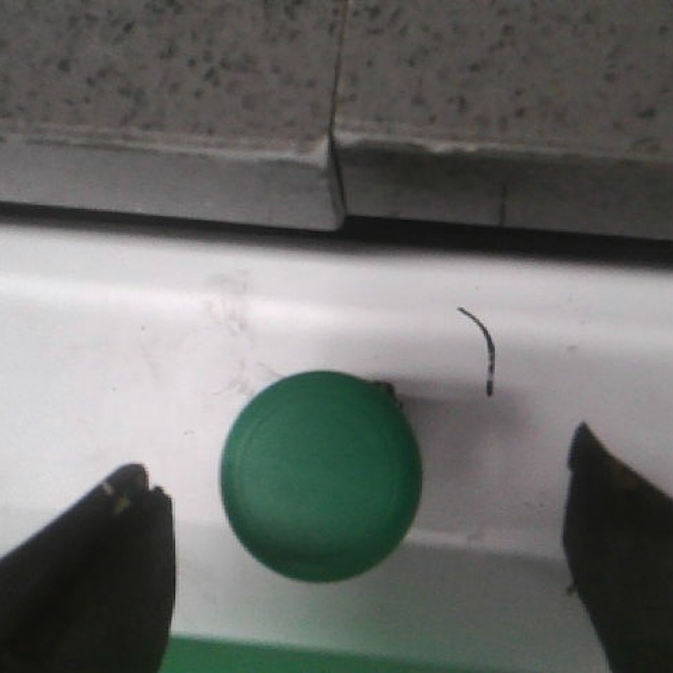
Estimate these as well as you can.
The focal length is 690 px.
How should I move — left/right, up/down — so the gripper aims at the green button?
left by 0.9 cm and up by 0.1 cm

